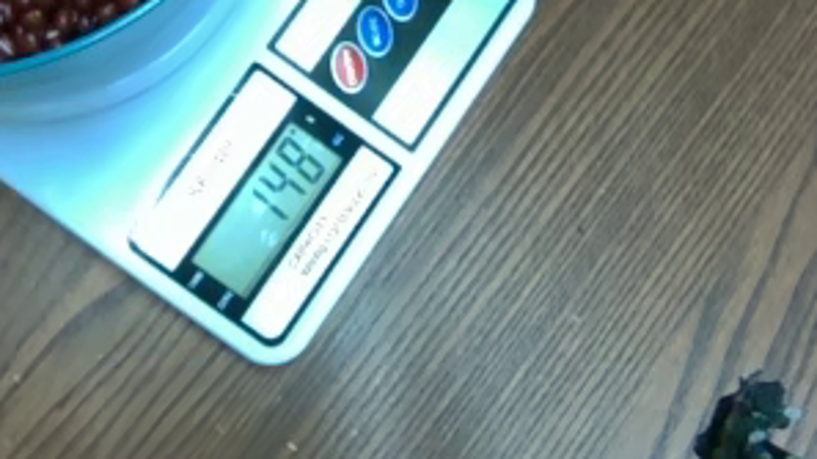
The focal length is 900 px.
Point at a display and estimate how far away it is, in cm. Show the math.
Location: (265, 213)
Opposite edges: (218, 278), (318, 140)
Span in the image = sqrt((318 - 218)**2 + (278 - 140)**2) = 170 px
True span ~ 5.1 cm
Distance from the camera = focal length * true span / span in the image = 900 * 5.1 / 170 = 27.0 cm
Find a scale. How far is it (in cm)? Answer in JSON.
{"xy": [229, 141], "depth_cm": 27.0}
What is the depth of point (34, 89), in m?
0.242
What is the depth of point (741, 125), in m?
0.297
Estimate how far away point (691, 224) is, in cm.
29.0
